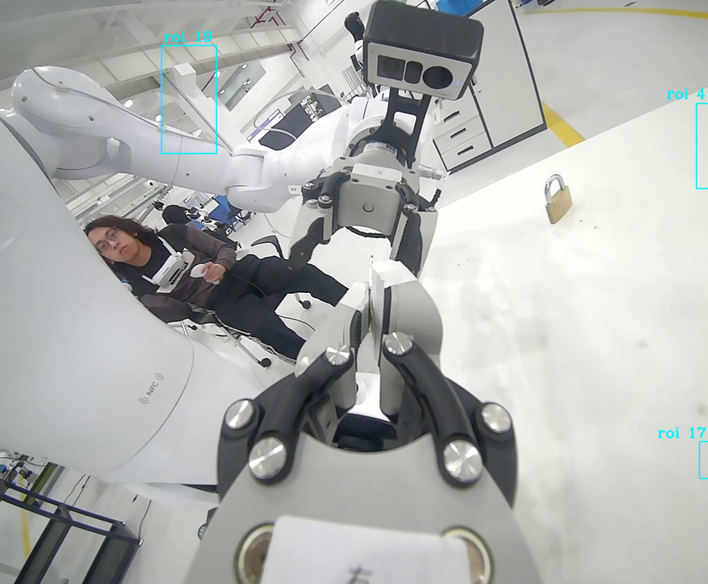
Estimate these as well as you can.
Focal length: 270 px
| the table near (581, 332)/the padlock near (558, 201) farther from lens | The padlock. |
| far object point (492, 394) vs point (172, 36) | Point (172, 36). |
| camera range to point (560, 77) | 2.262 metres. |
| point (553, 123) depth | 1.913 metres. |
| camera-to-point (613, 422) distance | 0.202 metres. |
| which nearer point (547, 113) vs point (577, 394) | Point (577, 394). |
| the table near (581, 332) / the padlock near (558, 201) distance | 0.201 metres. |
